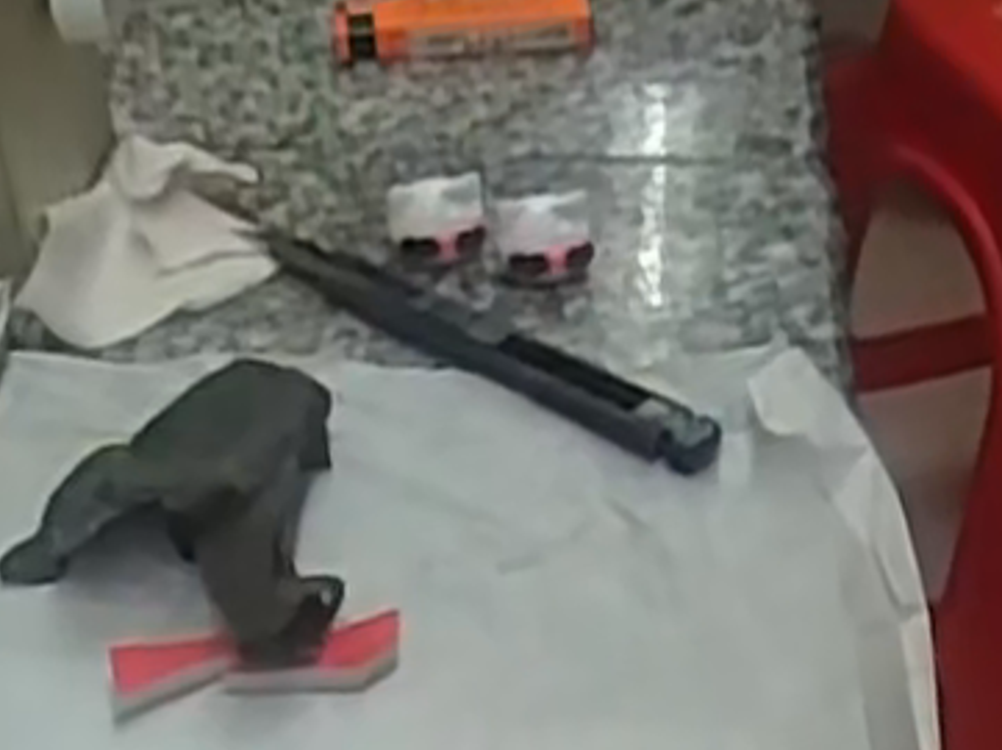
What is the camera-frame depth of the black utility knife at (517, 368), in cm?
47.7
